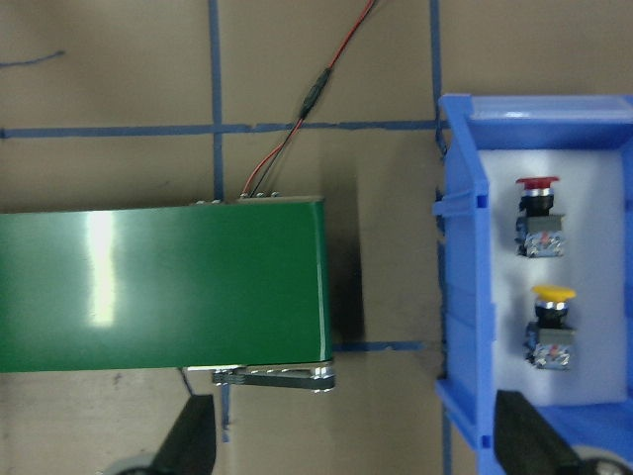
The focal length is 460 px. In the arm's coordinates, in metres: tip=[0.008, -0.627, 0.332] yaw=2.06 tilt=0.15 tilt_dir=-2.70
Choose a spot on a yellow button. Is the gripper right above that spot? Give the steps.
Yellow button: pixel (552, 293)
Where the gripper would land: (332, 314)
Gap right in the picture ≈ 0.205 m
Gap up in the picture ≈ 0.015 m
Picture right, in the arm's axes = (cos(yaw), sin(yaw)) = (cos(2.06), sin(2.06)) = (-0.470, 0.883)
Picture up, in the arm's axes = (-sin(yaw), cos(yaw)) = (-0.883, -0.470)
Move = gap right * picture right + gap up * picture up = 0.205 * (-0.470, 0.883) + 0.015 * (-0.883, -0.470) = (-0.110, 0.174) m
Target = tip + move = (0.008, -0.627) + (-0.110, 0.174) = (-0.102, -0.453) m
Length of the move = sqrt((-0.110)^2 + 0.174^2) = 0.206 m
Lined up (within 0.02 m)? 0.206 >= 0.02, so no
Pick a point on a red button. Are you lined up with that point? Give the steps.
Red button: pixel (536, 183)
Where the gripper would land: (332, 314)
Gap right in the picture ≈ 0.193 m
Gap up in the picture ≈ 0.118 m
Picture right, in the arm's axes = (cos(yaw), sin(yaw)) = (cos(2.06), sin(2.06)) = (-0.470, 0.883)
Picture up, in the arm's axes = (-sin(yaw), cos(yaw)) = (-0.883, -0.470)
Move = gap right * picture right + gap up * picture up = 0.193 * (-0.470, 0.883) + 0.118 * (-0.883, -0.470) = (-0.195, 0.115) m
Target = tip + move = (0.008, -0.627) + (-0.195, 0.115) = (-0.187, -0.512) m
Length of the move = sqrt((-0.195)^2 + 0.115^2) = 0.226 m
Lined up (within 0.02 m)? 0.226 >= 0.02, so no
